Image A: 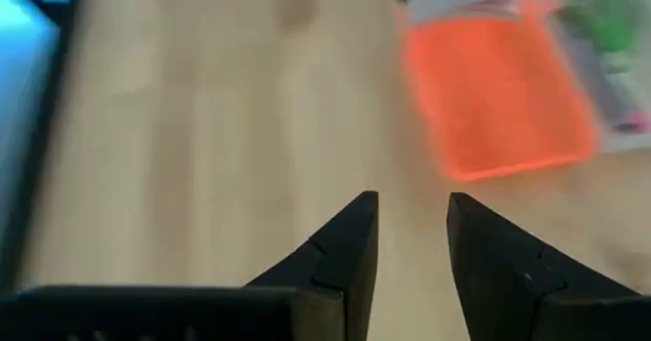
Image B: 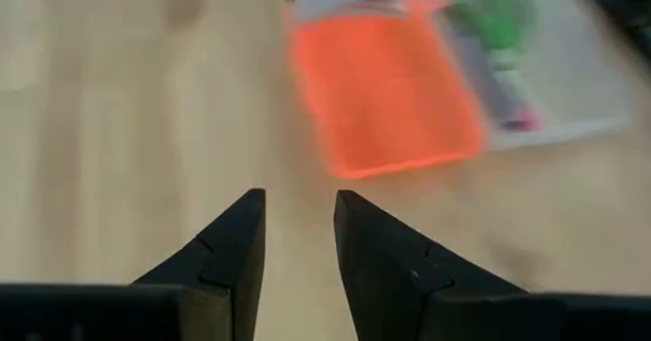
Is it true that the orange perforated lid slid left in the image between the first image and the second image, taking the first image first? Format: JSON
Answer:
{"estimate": "yes"}
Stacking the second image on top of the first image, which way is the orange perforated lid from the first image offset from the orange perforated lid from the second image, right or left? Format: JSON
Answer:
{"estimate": "right"}
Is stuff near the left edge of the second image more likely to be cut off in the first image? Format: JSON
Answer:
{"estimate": "no"}
